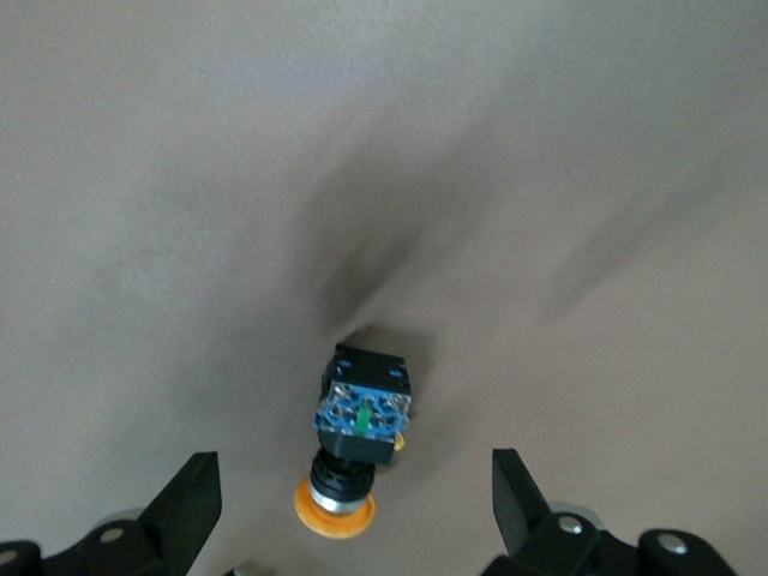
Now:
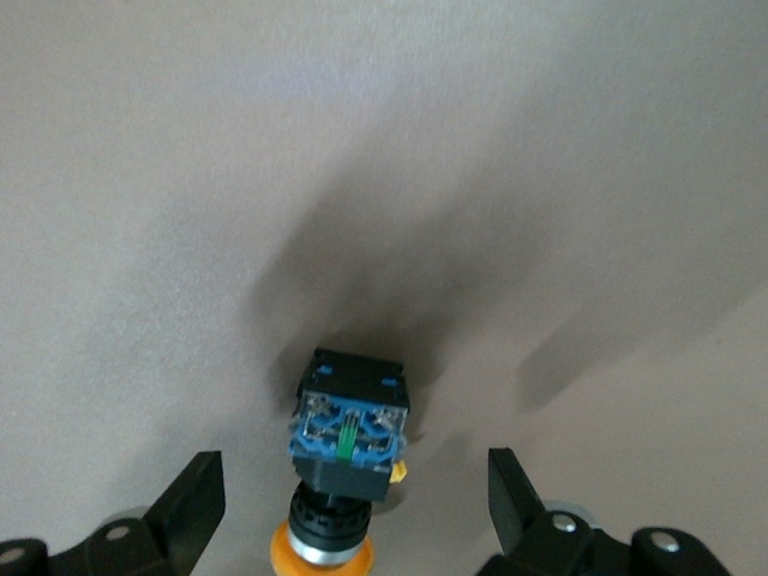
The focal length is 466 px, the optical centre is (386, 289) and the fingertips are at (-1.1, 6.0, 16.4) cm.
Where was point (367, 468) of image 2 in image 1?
[377, 439]
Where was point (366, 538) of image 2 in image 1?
[370, 492]
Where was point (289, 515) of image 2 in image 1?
[311, 473]
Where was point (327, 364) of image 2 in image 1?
[346, 359]
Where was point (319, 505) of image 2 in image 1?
[337, 467]
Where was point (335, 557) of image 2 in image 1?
[347, 506]
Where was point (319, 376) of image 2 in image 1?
[342, 369]
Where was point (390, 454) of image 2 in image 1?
[396, 429]
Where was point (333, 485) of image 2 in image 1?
[350, 452]
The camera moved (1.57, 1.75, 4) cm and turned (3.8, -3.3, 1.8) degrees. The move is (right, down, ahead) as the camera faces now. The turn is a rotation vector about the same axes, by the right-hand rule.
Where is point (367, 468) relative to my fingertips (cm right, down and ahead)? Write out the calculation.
Match in image 1: (377, 439)
Lens distortion: small
Without the rotation = (377, 439) rotated by (-3.8, 3.3, -1.8) degrees = (409, 474)
Disparity in x = 409 - 367 = 42 px
Pixels from centre = 409 - 386 = 23 px
Depth = (focal length * move right - pixels from centre * move ahead) / disparity = (466 * 1.57 - 23 * 4) / 42 = (731.62 - 92) / 42 = 639.62 / 42 = 15.2 cm
Right of the camera = (x - centre x) * depth / focal length = (367 - 386) * 15.2 / 466 = -0.6 cm
Down from the camera = (y - centre y) * depth / focal length = (468 - 289) * 15.2 / 466 = 5.8 cm
Offset = (right, down, depth) - fingertips = (-0.6, 5.8, 15.2) - (-1.1, 6.0, 16.4) = (0.5, -0.2, -1.2) cm
Between the fingers? yes
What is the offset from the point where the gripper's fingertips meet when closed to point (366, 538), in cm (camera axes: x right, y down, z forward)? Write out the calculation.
Match in image 1: (370, 492)
Lens distortion: small
Without the rotation = (370, 492) rotated by (-3.8, 3.3, -1.8) degrees = (404, 530)
Disparity in x = 404 - 366 = 38 px
Pixels from centre = 404 - 386 = 18 px
Depth = (focal length * move right - pixels from centre * move ahead) / disparity = (466 * 1.57 - 18 * 4) / 38 = (731.62 - 72) / 38 = 659.62 / 38 = 17.4 cm
Right of the camera = (x - centre x) * depth / focal length = (366 - 386) * 17.4 / 466 = -0.7 cm
Down from the camera = (y - centre y) * depth / focal length = (538 - 289) * 17.4 / 466 = 9.3 cm
Offset = (right, down, depth) - fingertips = (-0.7, 9.3, 17.4) - (-1.1, 6.0, 16.4) = (0.4, 3.3, 1.0) cm
Between the fingers? no
